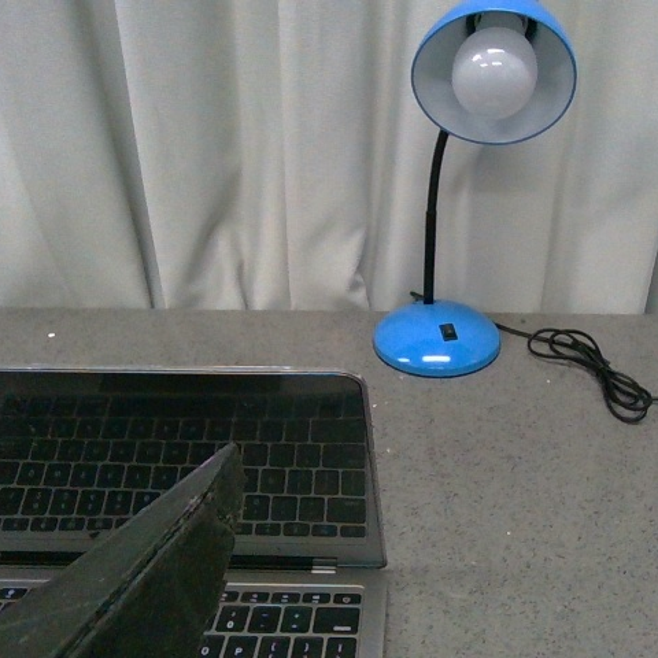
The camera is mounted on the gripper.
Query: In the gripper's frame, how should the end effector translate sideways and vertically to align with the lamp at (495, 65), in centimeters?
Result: Shift 4.7 centimeters to the right and 4.5 centimeters up.
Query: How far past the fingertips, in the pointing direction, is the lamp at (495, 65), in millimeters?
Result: Roughly 329 millimeters.
